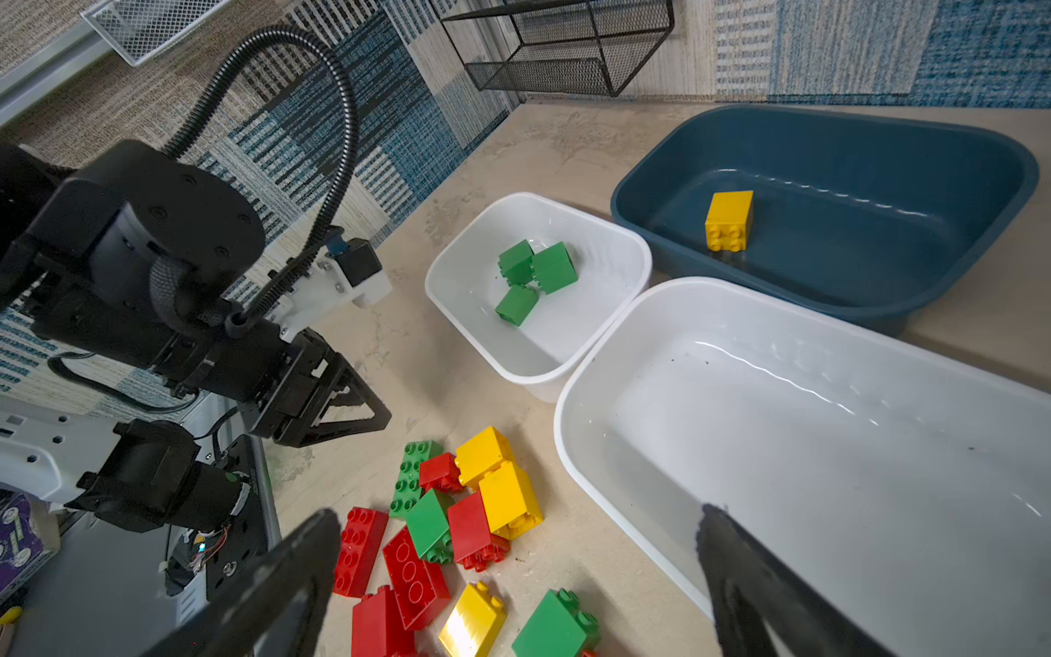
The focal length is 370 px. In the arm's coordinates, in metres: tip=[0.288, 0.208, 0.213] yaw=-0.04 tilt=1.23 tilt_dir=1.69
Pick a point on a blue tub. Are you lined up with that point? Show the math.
Blue tub: pixel (884, 201)
Going straight down, the gripper lands at: (652, 614)
Error right in the image ≈ 0.247 m
Error up in the image ≈ 0.235 m
Image right, in the arm's axes = (cos(yaw), sin(yaw)) = (cos(-0.04), sin(-0.04)) = (0.999, -0.040)
Image up, in the arm's axes = (-sin(yaw), cos(yaw)) = (0.040, 0.999)
Move = error right × image right + error up × image up = 0.247 × (0.999, -0.040) + 0.235 × (0.040, 0.999) = (0.256, 0.225) m
Target = tip + move = (0.288, 0.208) + (0.256, 0.225) = (0.544, 0.433) m
Length of the move = √(0.256² + 0.225²) = 0.341 m
Lined up (within 0.02 m)? 0.341 ≥ 0.02, so no
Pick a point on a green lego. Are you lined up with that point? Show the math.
Green lego: pixel (560, 630)
Going straight down, the gripper lands at: (652, 614)
Error right in the image ≈ -0.051 m
Error up in the image ≈ -0.007 m
Image right, in the arm's axes = (cos(yaw), sin(yaw)) = (cos(-0.04), sin(-0.04)) = (0.999, -0.040)
Image up, in the arm's axes = (-sin(yaw), cos(yaw)) = (0.040, 0.999)
Move = error right × image right + error up × image up = -0.051 × (0.999, -0.040) + (-0.007) × (0.040, 0.999) = (-0.051, -0.005) m
Target = tip + move = (0.288, 0.208) + (-0.051, -0.005) = (0.237, 0.203) m
Length of the move = √((-0.051)² + (-0.005)²) = 0.051 m
Lined up (within 0.02 m)? 0.051 ≥ 0.02, so no
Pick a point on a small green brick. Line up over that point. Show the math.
Small green brick: pixel (428, 516)
Going straight down, the gripper lands at: (652, 614)
Error right in the image ≈ -0.158 m
Error up in the image ≈ 0.067 m
Image right, in the arm's axes = (cos(yaw), sin(yaw)) = (cos(-0.04), sin(-0.04)) = (0.999, -0.040)
Image up, in the arm's axes = (-sin(yaw), cos(yaw)) = (0.040, 0.999)
Move = error right × image right + error up × image up = -0.158 × (0.999, -0.040) + 0.067 × (0.040, 0.999) = (-0.155, 0.073) m
Target = tip + move = (0.288, 0.208) + (-0.155, 0.073) = (0.133, 0.281) m
Length of the move = √((-0.155)² + 0.073²) = 0.171 m
Already lined up (within 0.02 m)? 0.171 ≥ 0.02, so no
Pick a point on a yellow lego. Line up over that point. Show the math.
Yellow lego: pixel (728, 224)
Going straight down, the gripper lands at: (652, 614)
Error right in the image ≈ 0.136 m
Error up in the image ≈ 0.250 m
Image right, in the arm's axes = (cos(yaw), sin(yaw)) = (cos(-0.04), sin(-0.04)) = (0.999, -0.040)
Image up, in the arm's axes = (-sin(yaw), cos(yaw)) = (0.040, 0.999)
Move = error right × image right + error up × image up = 0.136 × (0.999, -0.040) + 0.250 × (0.040, 0.999) = (0.146, 0.244) m
Target = tip + move = (0.288, 0.208) + (0.146, 0.244) = (0.434, 0.452) m
Length of the move = √(0.146² + 0.244²) = 0.284 m
Already lined up (within 0.02 m)? 0.284 ≥ 0.02, so no
